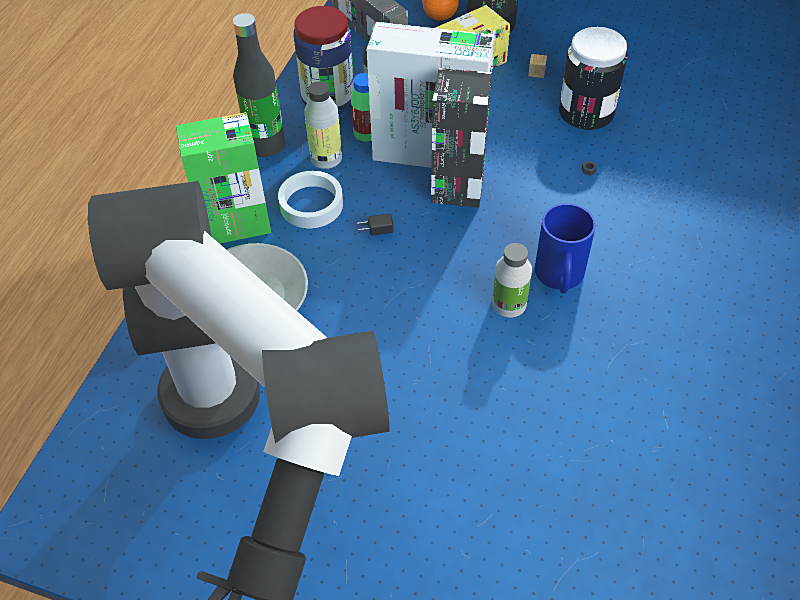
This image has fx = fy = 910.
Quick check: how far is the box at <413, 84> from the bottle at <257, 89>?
0.23 m
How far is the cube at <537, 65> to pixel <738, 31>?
0.38 m
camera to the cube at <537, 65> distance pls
1.51 m
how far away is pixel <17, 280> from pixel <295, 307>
1.35 m
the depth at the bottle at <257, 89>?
1.32 m
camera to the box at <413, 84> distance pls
1.28 m
